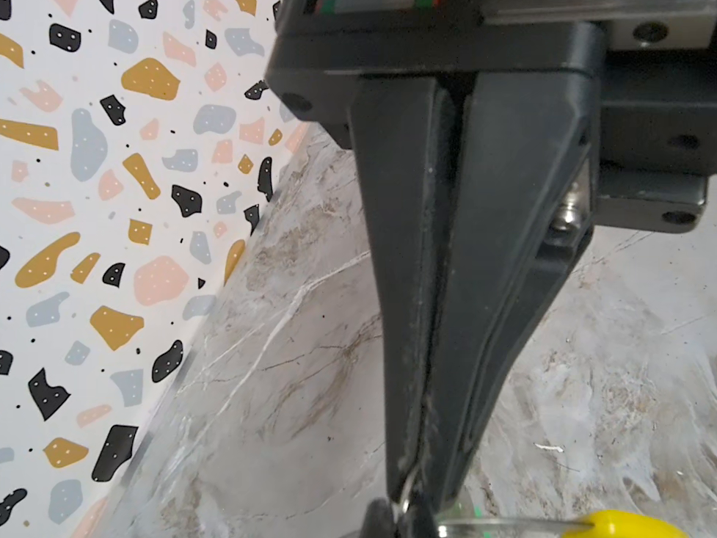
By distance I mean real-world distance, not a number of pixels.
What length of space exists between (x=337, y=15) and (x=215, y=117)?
1.801 ft

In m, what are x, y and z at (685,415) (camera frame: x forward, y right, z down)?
(0.299, 0.206, 0.086)

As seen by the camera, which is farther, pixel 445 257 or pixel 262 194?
pixel 262 194

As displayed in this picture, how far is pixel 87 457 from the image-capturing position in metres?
0.54

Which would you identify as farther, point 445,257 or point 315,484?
point 315,484

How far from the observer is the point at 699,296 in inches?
12.80

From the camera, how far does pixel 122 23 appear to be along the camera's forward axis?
0.52 meters

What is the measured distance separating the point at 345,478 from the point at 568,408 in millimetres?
182

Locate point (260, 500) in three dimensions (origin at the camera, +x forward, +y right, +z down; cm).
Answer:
(43.5, -8.2, 18.4)

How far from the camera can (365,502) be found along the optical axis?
0.38 m

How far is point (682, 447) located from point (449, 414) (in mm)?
280

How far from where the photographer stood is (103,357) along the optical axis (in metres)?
0.55

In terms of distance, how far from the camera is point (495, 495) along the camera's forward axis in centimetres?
33.7

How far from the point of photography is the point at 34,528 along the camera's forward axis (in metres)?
0.51

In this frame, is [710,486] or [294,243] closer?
[710,486]

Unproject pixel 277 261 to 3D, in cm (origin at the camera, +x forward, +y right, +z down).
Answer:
(58.3, -9.2, -0.8)

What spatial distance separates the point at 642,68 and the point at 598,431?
0.28 meters

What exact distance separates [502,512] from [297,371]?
226mm

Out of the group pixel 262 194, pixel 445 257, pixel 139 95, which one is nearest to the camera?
pixel 445 257

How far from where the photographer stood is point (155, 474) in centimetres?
51.6

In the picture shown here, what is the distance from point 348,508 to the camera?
1.276ft

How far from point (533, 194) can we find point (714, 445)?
0.29 meters

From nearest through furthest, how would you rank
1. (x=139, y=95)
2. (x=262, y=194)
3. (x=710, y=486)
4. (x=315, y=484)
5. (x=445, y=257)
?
1. (x=445, y=257)
2. (x=710, y=486)
3. (x=315, y=484)
4. (x=139, y=95)
5. (x=262, y=194)
